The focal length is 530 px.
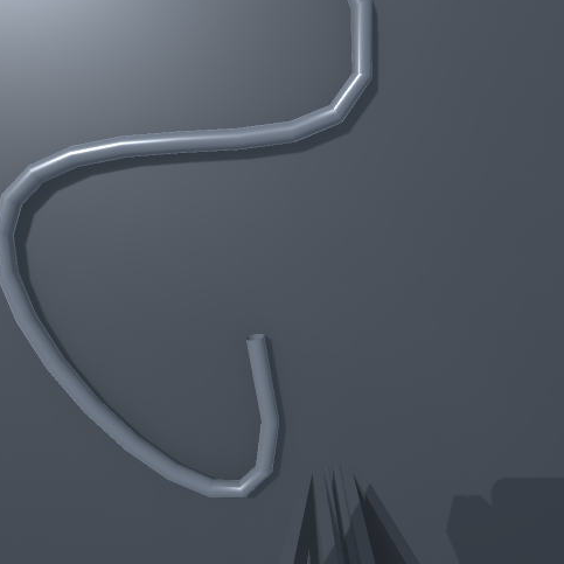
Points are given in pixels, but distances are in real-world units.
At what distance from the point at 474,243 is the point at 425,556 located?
0.117m

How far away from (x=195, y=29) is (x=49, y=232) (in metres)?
0.074

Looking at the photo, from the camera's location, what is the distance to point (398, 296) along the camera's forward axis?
0.169 m

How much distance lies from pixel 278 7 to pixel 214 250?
72mm

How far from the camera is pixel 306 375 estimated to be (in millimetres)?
174

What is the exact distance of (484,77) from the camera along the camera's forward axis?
0.155 metres

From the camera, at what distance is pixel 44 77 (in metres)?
0.151

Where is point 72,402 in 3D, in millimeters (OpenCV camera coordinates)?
(-69, 40, 174)

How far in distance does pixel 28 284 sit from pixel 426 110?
13.2 cm

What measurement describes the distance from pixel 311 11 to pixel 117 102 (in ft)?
0.200

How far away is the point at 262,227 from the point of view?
0.163 metres

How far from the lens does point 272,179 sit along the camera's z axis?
0.160 meters

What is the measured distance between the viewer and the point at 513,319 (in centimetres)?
17.2

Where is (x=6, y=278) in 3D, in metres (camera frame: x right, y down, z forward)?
(-0.082, -0.001, 0.158)

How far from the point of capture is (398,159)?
6.28 inches

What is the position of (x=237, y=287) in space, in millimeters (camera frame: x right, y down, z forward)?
(-14, 2, 167)

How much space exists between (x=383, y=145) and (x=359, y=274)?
4.0 centimetres

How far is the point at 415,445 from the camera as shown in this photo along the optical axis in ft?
0.596
